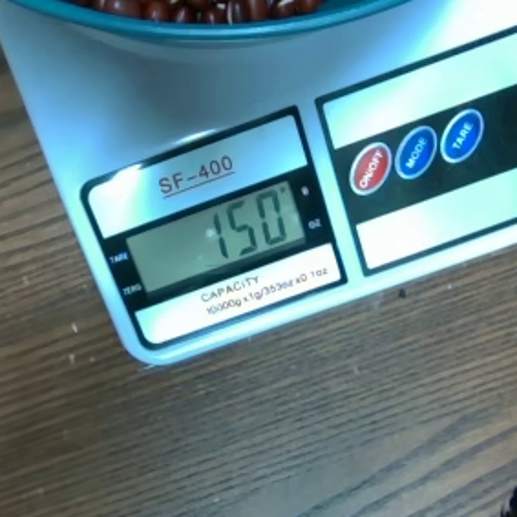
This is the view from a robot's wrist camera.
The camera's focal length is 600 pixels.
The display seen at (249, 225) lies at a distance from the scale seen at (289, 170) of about 2.0 cm.
